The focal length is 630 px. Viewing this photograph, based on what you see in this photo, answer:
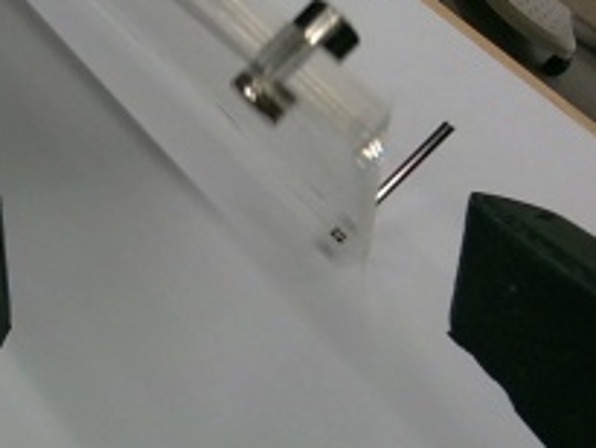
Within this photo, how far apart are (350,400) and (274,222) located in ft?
0.27

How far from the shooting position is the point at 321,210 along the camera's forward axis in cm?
30.4

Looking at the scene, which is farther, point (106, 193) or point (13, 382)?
point (106, 193)

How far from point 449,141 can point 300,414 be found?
0.20 meters

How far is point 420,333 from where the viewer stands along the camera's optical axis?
28.9cm

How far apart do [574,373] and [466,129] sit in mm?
328

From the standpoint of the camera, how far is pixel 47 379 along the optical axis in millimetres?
203

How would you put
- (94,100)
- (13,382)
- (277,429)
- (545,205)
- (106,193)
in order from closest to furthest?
(13,382) < (277,429) < (106,193) < (94,100) < (545,205)

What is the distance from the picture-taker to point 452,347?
29.1 centimetres

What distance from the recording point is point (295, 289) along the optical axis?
272 mm

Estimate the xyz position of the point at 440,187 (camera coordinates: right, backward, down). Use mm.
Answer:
(73, -355, -20)

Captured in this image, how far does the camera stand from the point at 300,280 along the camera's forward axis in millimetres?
276

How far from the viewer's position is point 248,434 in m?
0.23

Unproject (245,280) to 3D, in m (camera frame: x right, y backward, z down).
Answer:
(-0.022, -0.263, 0.023)

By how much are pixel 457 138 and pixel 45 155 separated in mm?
241

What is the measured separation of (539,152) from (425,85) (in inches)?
3.10

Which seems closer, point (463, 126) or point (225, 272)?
point (225, 272)

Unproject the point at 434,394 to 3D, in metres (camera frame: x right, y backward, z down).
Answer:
(0.053, -0.273, 0.068)

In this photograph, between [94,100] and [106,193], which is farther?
[94,100]

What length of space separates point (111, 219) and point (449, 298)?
0.16 m

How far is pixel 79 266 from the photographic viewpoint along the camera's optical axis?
0.760 ft

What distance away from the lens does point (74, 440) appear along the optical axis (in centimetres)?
19.6

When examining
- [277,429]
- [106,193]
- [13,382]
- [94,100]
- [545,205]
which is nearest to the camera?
[13,382]
